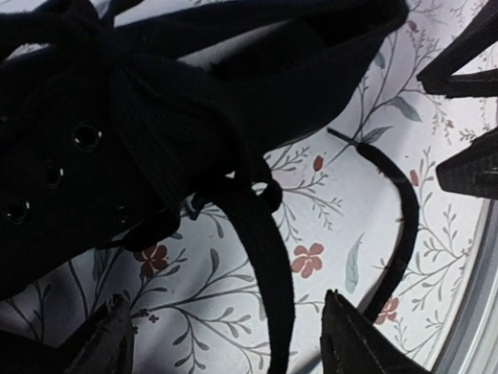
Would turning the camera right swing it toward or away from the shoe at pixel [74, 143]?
away from
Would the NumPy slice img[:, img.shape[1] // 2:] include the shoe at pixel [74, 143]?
no
